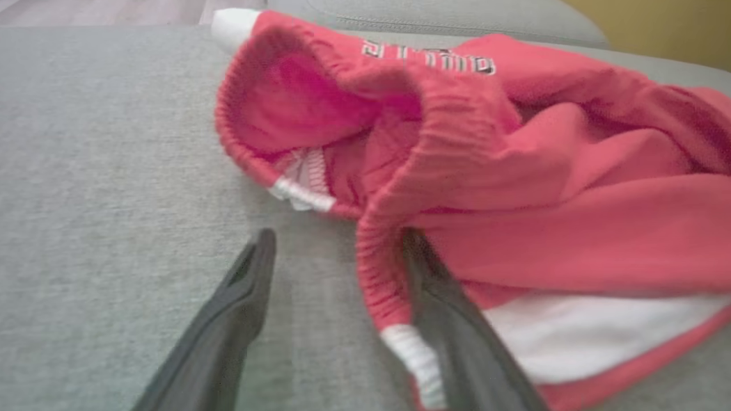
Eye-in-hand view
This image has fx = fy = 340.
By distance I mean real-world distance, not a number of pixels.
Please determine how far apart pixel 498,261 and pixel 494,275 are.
0.005 meters
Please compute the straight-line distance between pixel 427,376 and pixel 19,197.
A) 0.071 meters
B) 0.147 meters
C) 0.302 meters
B)
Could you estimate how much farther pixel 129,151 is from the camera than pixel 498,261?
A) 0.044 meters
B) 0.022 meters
B)
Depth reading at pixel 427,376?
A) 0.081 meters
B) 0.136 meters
A)
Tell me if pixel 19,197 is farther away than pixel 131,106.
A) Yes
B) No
B)
